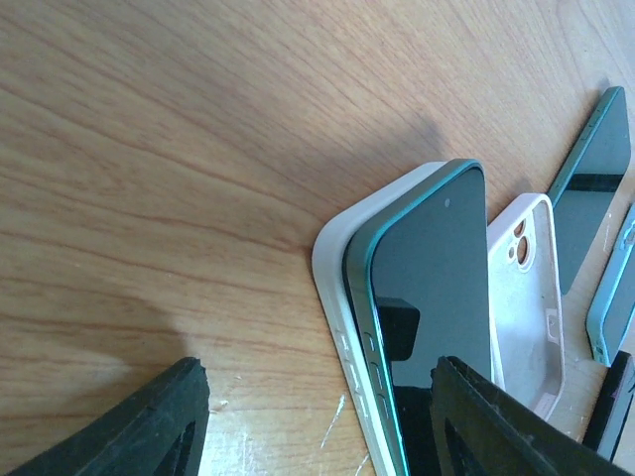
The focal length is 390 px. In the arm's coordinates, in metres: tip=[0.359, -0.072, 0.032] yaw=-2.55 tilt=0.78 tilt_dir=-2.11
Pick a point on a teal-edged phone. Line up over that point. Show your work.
Teal-edged phone: pixel (611, 309)
Going straight down, the gripper lands at: (265, 351)
Offset right in the image ≈ 0.330 m
Offset up in the image ≈ -0.053 m (measured in the arm's xy plane; from this camera angle, the point appears above the landing spot)
Image right, in the arm's axes = (cos(yaw), sin(yaw)) = (cos(-2.55), sin(-2.55)) = (-0.830, -0.558)
Image up, in the arm's axes = (-sin(yaw), cos(yaw)) = (0.558, -0.830)
Move = offset right × image right + offset up × image up = 0.330 × (-0.830, -0.558) + (-0.053) × (0.558, -0.830) = (-0.303, -0.140) m
Target = tip + move = (0.359, -0.072) + (-0.303, -0.140) = (0.056, -0.212) m
Distance to move = √((-0.303)² + (-0.140)²) = 0.334 m
Already lined up (within 0.02 m)? 0.334 ≥ 0.02, so no
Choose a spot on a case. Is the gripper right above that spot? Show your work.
Case: pixel (526, 309)
Going straight down, the gripper lands at: (265, 351)
Offset right in the image ≈ 0.173 m
Offset up in the image ≈ -0.022 m (measured in the arm's xy plane; from this camera angle, the point appears above the landing spot)
Image right, in the arm's axes = (cos(yaw), sin(yaw)) = (cos(-2.55), sin(-2.55)) = (-0.830, -0.558)
Image up, in the arm's axes = (-sin(yaw), cos(yaw)) = (0.558, -0.830)
Move = offset right × image right + offset up × image up = 0.173 × (-0.830, -0.558) + (-0.022) × (0.558, -0.830) = (-0.156, -0.078) m
Target = tip + move = (0.359, -0.072) + (-0.156, -0.078) = (0.203, -0.150) m
Distance to move = √((-0.156)² + (-0.078)²) = 0.174 m
Lined up (within 0.02 m)? 0.174 ≥ 0.02, so no
